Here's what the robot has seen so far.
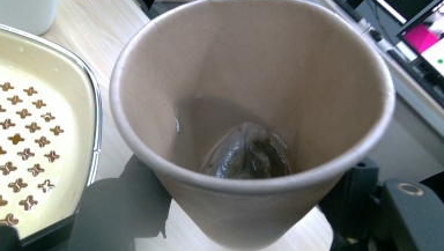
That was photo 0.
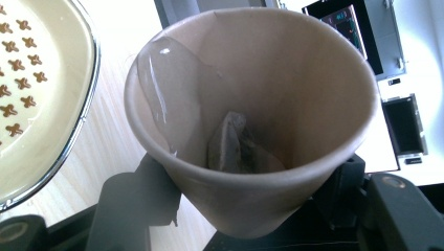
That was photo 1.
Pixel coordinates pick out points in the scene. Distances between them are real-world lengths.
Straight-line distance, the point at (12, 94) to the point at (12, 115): 0.012m.
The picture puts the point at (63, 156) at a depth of 0.120m.
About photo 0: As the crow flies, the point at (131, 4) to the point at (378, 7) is 1.522m.
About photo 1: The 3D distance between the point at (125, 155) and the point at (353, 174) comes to 0.289m.
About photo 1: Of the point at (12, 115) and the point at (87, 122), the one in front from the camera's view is the point at (12, 115).
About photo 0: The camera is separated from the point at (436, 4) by 1.284m.
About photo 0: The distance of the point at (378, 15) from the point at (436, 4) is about 0.252m.
